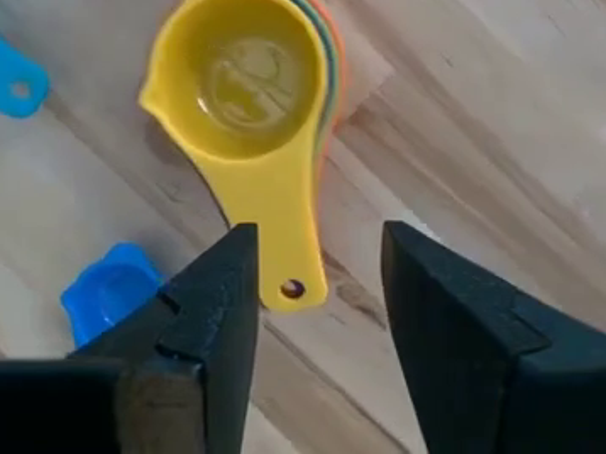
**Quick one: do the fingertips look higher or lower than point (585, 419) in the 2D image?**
The fingertips are higher in the 2D image.

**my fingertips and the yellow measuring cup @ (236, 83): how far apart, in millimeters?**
160 millimeters away.

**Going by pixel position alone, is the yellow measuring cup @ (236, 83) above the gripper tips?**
Yes.

